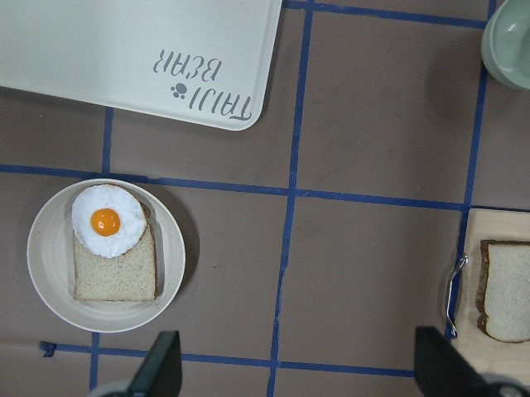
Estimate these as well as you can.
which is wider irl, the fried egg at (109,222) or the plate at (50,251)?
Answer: the plate
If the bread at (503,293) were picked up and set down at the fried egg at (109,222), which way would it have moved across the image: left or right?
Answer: left
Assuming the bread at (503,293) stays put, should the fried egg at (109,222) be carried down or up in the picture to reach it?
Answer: down
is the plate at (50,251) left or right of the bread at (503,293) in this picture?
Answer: left
